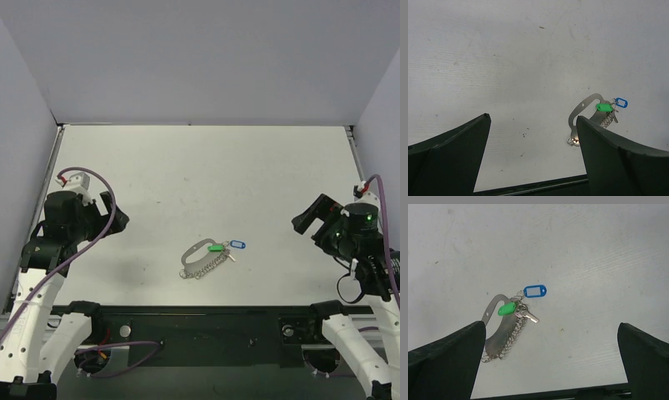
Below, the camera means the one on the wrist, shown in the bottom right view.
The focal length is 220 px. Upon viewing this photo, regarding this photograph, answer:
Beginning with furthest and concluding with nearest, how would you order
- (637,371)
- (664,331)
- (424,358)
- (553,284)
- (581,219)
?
(553,284), (581,219), (664,331), (637,371), (424,358)

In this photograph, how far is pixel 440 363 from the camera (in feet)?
0.303

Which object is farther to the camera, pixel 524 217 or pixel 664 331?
pixel 524 217

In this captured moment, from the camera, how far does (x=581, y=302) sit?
0.370 m

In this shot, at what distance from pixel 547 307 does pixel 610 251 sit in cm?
14.9

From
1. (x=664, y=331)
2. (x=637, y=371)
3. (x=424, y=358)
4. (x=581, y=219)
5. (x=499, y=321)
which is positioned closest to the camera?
(x=424, y=358)

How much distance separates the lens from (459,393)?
0.364 ft

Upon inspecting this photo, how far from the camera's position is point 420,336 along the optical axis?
0.624 metres

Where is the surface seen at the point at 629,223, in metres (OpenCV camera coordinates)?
(0.137, -0.118, 0.317)

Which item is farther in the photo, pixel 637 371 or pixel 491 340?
pixel 491 340

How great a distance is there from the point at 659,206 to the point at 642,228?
3.7 cm

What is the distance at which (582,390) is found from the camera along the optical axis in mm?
387

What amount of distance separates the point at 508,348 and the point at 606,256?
269 millimetres

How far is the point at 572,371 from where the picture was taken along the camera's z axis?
15.45 inches

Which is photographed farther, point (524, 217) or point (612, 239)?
point (524, 217)

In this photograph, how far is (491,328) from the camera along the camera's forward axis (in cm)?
48.4

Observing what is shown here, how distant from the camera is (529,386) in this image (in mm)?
445

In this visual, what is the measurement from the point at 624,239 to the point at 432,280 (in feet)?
1.549

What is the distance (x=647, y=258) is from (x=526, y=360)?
28.8cm

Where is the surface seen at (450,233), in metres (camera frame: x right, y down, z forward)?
(-0.204, -0.159, 0.524)

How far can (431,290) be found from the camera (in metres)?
0.580

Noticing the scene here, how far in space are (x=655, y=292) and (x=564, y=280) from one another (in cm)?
14.8

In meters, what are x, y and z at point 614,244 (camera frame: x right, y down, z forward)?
(0.117, -0.089, 0.332)
